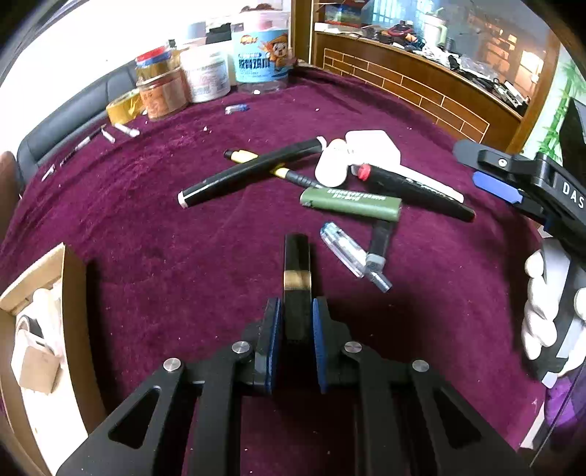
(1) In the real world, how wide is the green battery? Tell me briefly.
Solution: roughly 1.8 cm
